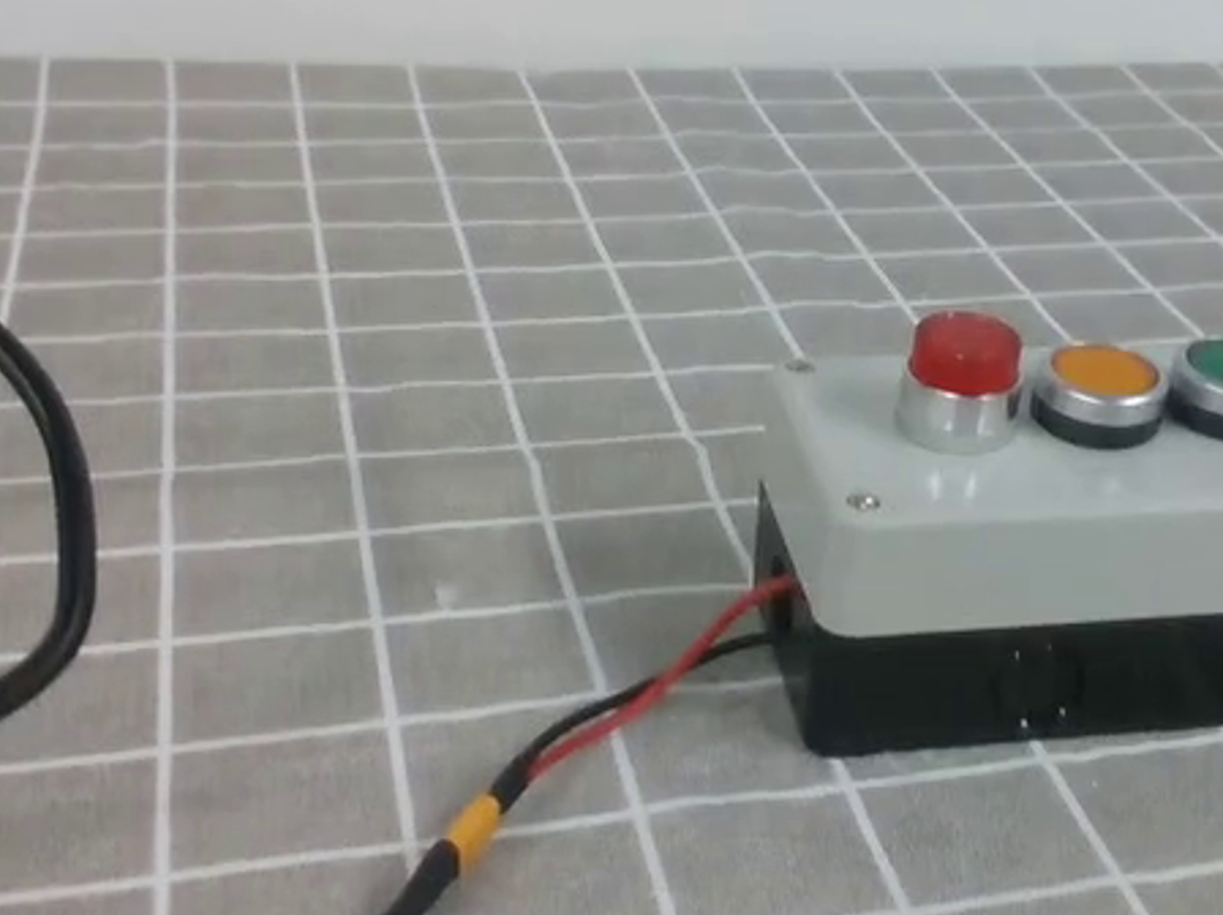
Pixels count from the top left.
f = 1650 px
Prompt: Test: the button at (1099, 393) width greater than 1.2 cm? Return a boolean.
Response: True

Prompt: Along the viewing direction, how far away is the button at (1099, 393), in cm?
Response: About 36 cm

